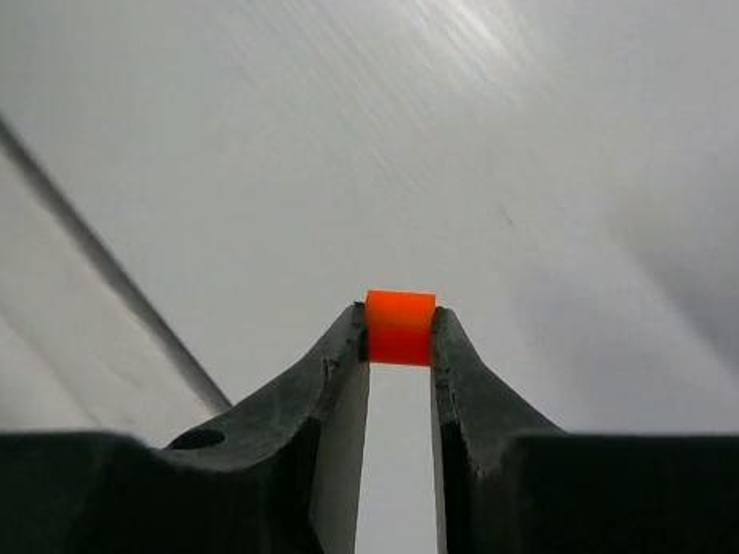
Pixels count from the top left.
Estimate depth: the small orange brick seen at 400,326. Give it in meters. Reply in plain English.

From the viewpoint of this photo, the small orange brick seen at 400,326 is 0.139m away.

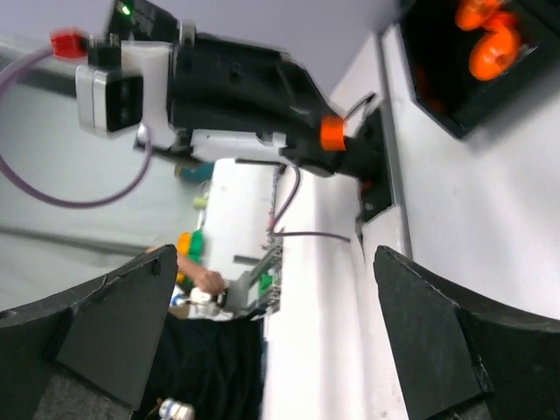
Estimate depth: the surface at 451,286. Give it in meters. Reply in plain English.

From the viewpoint of this photo, the surface at 451,286 is 0.094m away.

